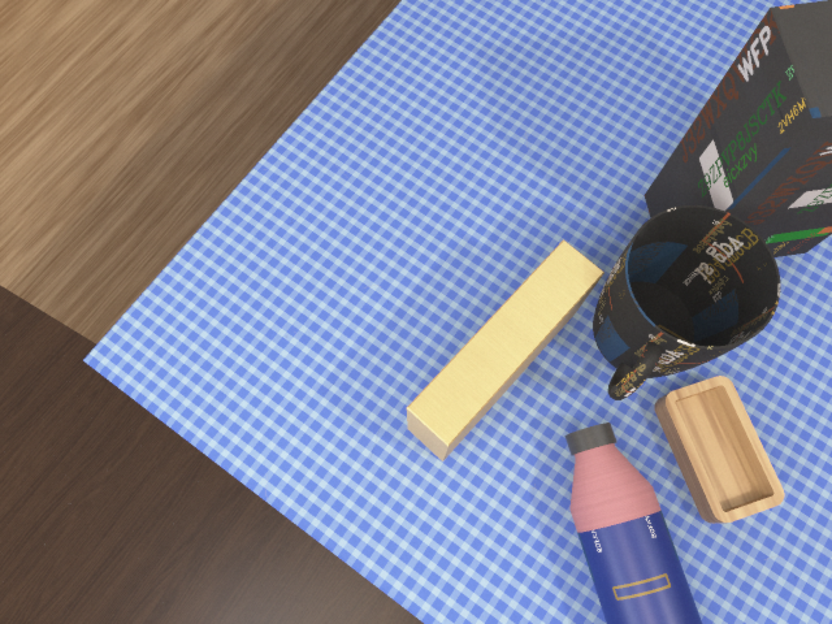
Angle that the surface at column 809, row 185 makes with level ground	90°
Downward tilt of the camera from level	72°
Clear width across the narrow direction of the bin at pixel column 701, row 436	0.036 m
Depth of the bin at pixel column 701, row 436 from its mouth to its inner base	0.015 m
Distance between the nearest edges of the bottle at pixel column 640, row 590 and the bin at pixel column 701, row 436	0.033 m
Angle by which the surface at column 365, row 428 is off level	0°
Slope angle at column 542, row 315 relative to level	0°
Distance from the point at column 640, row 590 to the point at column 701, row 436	0.122 m
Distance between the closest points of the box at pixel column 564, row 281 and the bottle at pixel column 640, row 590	0.048 m
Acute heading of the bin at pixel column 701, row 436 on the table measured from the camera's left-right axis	72°
